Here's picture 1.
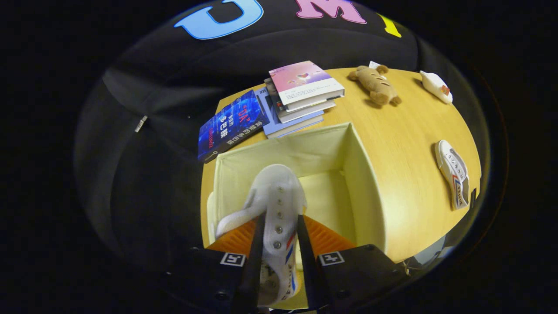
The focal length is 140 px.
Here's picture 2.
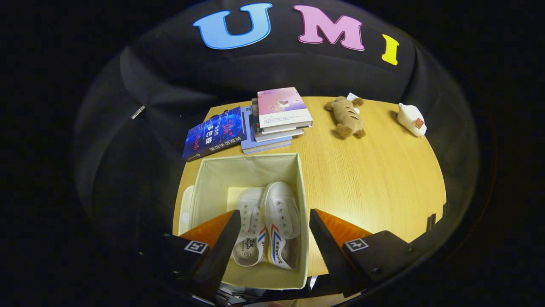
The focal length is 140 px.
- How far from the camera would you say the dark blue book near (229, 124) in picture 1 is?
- approximately 37.7 cm
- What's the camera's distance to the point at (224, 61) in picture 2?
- approximately 44.3 cm
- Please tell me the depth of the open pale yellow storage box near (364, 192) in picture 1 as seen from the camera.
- approximately 16.8 cm
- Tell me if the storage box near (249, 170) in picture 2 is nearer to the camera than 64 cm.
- yes
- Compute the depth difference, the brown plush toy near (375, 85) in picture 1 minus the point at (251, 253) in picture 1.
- approximately 22.5 cm
